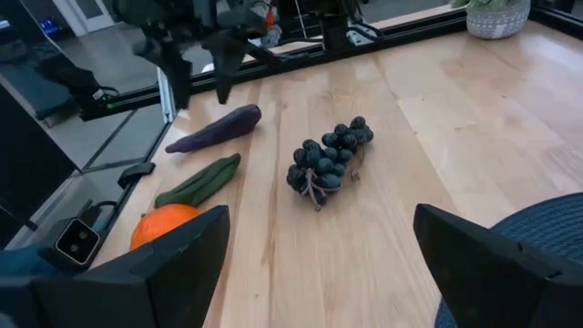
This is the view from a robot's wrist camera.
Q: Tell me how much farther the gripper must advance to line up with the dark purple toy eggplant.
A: 36.9 cm
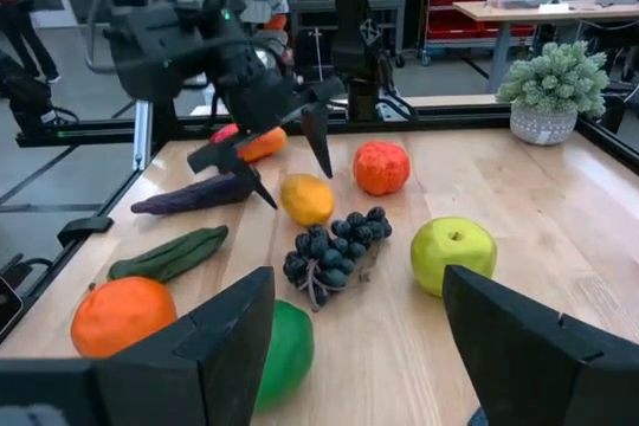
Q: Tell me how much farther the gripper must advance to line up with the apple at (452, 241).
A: 20.4 cm
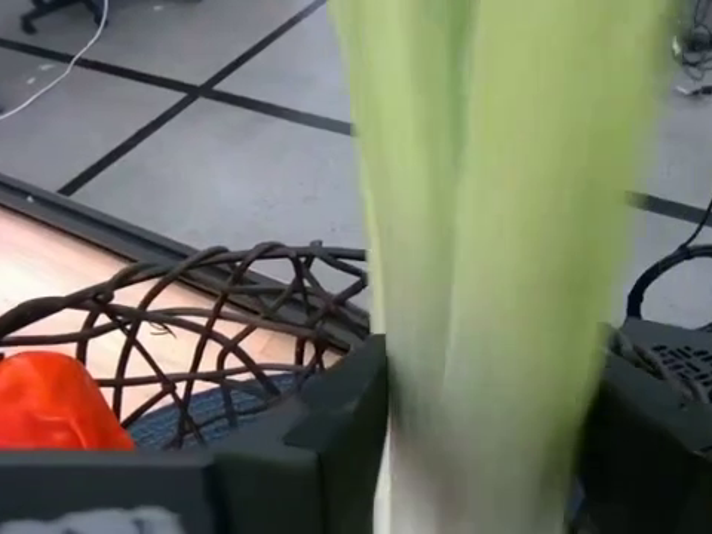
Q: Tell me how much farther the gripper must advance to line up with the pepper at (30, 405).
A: 2.0 cm
